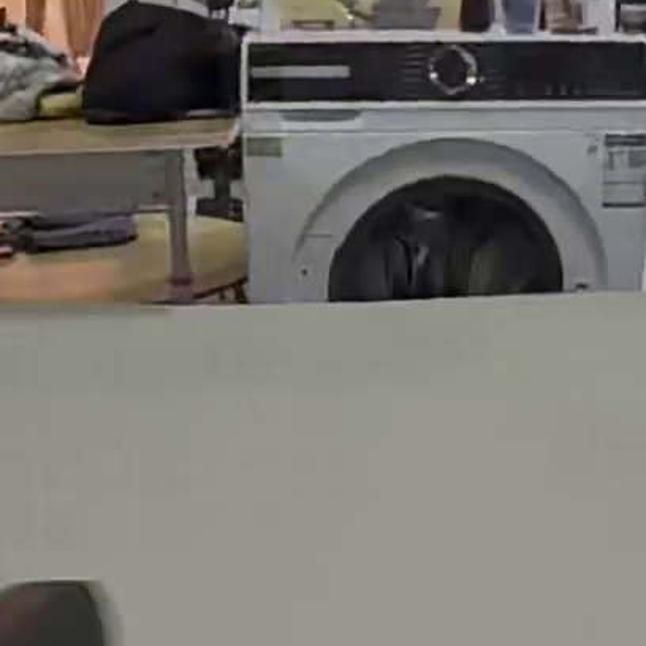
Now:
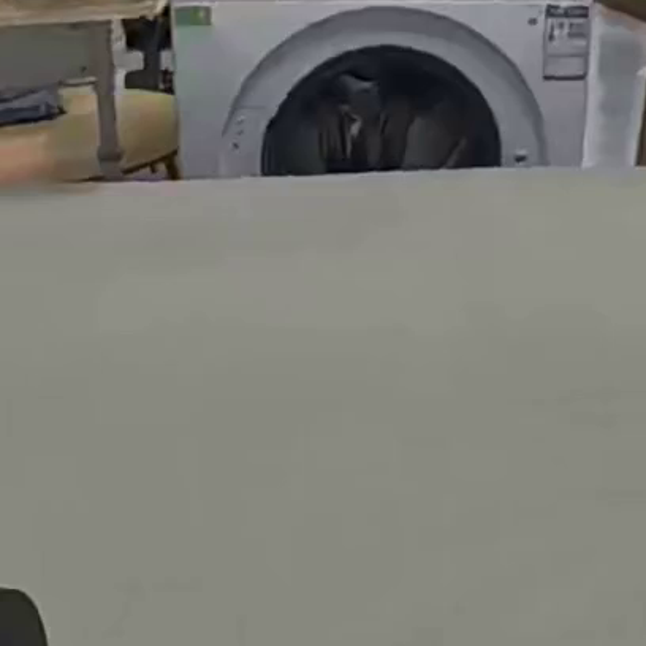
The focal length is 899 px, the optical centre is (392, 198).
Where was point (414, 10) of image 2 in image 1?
[477, 140]
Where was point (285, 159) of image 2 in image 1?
[352, 286]
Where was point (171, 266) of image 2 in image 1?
[241, 382]
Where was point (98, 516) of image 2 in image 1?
[166, 606]
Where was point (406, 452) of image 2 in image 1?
[461, 554]
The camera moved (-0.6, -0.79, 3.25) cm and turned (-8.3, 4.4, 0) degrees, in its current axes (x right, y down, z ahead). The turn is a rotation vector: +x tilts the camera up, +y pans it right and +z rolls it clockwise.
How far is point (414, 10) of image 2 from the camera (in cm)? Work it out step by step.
Same point in image 1: (477, 140)
Lens distortion: small
With the camera's turn undone = (477, 140) rotated by (8.3, -4.4, 0) degrees = (409, 8)
Shift in x = 409 - 414 = -5 px, too small to triangulate
Depth by eye ≈ 119.2 cm
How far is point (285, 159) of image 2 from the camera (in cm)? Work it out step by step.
Same point in image 1: (352, 286)
Lens distortion: small
With the camera's turn undone = (352, 286) rotated by (8.3, -4.4, 0) degrees = (283, 156)
Shift in y = 156 - 159 = -3 px, too small to triangulate
Depth by eye ≈ 127.1 cm
